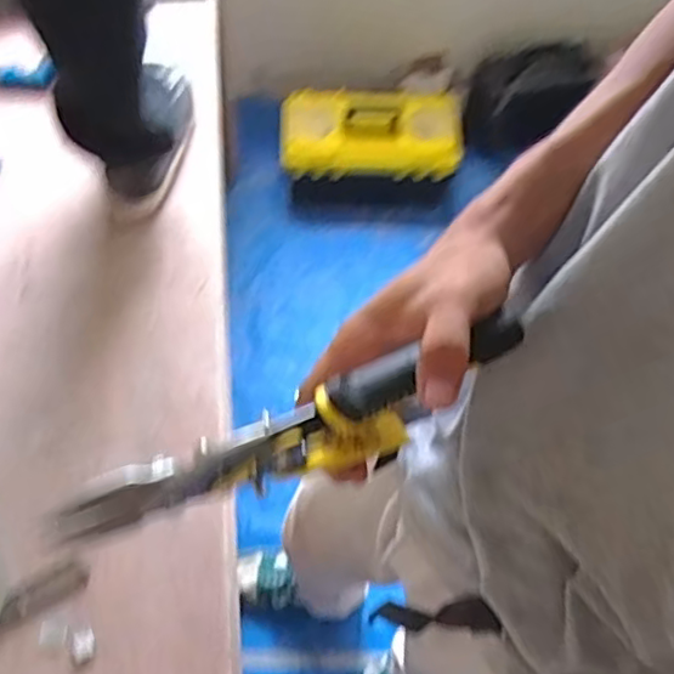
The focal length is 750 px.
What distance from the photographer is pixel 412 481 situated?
21.18 inches

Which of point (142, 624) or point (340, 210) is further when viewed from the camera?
point (340, 210)

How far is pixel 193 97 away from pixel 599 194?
0.74m

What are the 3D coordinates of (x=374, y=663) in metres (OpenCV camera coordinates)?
(0.069, 0.593, 1.303)

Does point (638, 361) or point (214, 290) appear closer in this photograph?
point (638, 361)

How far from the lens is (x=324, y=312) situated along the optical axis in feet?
5.78

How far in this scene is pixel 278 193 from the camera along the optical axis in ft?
6.41

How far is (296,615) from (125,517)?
3.659ft

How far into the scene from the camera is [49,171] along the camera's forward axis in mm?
1058

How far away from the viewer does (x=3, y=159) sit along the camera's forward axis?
1037 millimetres

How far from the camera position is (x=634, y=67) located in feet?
1.40

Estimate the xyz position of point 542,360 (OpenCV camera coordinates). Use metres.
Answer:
(0.113, 0.014, 0.423)

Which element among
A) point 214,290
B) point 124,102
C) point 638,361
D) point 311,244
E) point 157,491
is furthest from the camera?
point 311,244

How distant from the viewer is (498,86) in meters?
1.81

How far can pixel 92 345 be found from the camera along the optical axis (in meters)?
0.88

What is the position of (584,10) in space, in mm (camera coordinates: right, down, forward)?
(571, -748, 1883)

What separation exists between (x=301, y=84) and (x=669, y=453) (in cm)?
183.1

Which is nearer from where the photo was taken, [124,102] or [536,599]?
[536,599]

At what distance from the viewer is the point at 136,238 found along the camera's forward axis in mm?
938

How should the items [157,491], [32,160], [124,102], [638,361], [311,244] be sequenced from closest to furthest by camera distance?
[157,491] < [638,361] < [124,102] < [32,160] < [311,244]

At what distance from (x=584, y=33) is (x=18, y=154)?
4.661 feet

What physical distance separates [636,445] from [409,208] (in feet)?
4.89

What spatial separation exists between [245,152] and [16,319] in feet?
3.80
